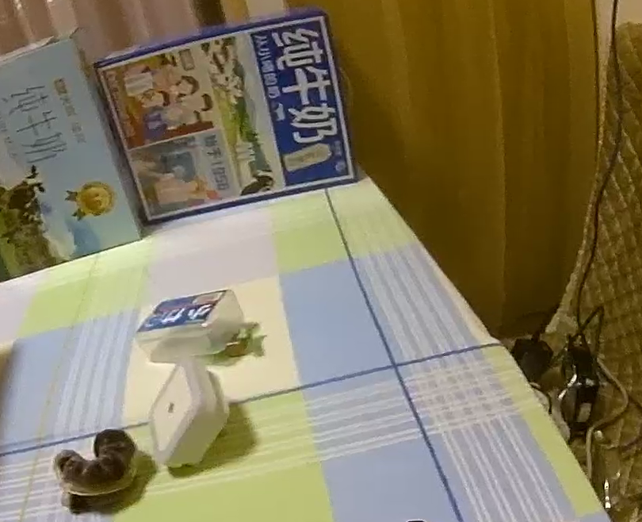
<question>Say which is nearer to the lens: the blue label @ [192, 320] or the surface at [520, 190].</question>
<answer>blue label @ [192, 320]</answer>
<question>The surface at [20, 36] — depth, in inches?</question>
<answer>54.3</answer>
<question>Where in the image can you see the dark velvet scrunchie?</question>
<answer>[100, 469]</answer>
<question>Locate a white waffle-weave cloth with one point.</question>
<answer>not in this picture</answer>
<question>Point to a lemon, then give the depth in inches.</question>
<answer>no lemon in this image</answer>
